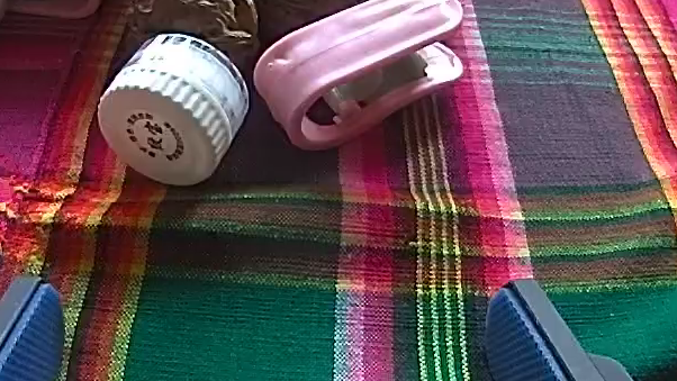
> From which side should air be blown at the white lid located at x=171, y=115 to move it away from the photo's middle, right or left?
Right.
> Suppose the white lid moved straight down the image without any sideways drift. Would it end up in the left half of the frame?
Yes.
